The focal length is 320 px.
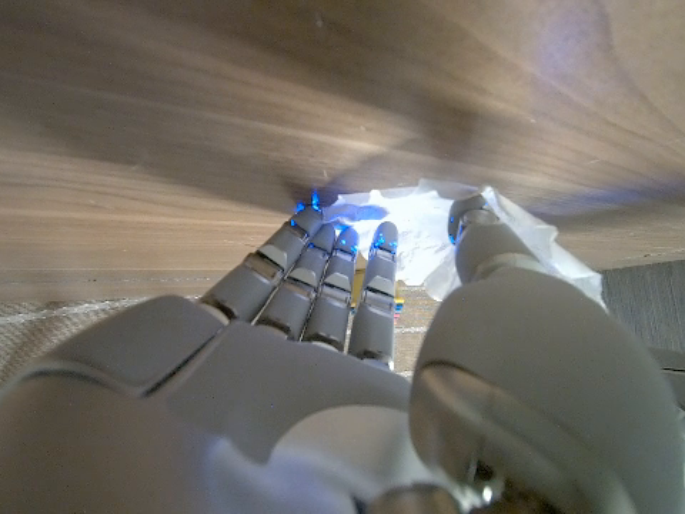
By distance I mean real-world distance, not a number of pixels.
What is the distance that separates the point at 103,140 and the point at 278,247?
0.06 meters

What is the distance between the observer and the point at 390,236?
5.22 inches

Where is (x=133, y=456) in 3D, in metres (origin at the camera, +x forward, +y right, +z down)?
(0.049, -0.032, 0.029)

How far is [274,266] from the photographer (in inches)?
4.32

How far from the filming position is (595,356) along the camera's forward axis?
5.2cm

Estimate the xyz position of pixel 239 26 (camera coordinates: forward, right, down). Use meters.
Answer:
(0.062, -0.020, -0.040)

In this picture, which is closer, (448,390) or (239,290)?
(448,390)

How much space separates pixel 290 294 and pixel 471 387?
6.8 cm

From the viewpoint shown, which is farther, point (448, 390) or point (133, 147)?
point (133, 147)

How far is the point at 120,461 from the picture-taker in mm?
48

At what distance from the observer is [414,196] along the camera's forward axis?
5.03 inches

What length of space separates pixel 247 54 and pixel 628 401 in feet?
0.30

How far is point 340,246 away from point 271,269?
33mm

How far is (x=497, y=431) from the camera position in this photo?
48 mm

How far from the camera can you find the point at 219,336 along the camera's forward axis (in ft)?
0.22

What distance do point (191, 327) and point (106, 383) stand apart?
17 mm

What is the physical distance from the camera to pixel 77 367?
2.17 inches

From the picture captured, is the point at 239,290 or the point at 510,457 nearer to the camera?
the point at 510,457

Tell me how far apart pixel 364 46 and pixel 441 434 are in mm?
72

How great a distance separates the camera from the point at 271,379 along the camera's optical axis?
0.06 m

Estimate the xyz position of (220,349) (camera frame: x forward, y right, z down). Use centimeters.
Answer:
(6.5, -2.5, 1.8)
